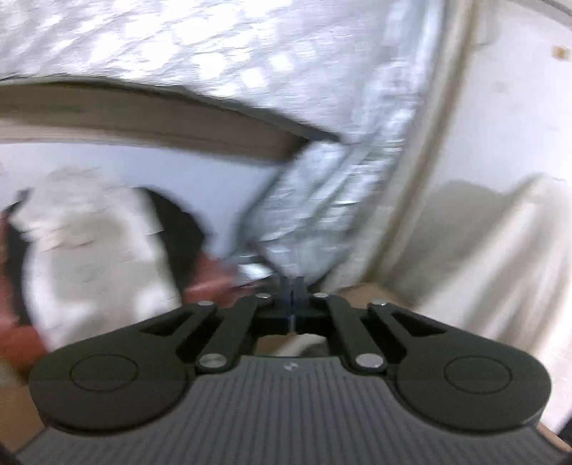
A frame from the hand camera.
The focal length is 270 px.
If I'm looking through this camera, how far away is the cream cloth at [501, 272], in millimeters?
approximately 658 millimeters
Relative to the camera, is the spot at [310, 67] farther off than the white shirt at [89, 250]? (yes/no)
yes
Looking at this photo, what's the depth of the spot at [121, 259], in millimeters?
approximately 254 millimeters
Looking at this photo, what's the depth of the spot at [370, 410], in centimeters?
approximately 4.3 centimeters
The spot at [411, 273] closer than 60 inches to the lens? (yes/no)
yes
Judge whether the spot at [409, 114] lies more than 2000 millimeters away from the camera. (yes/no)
no
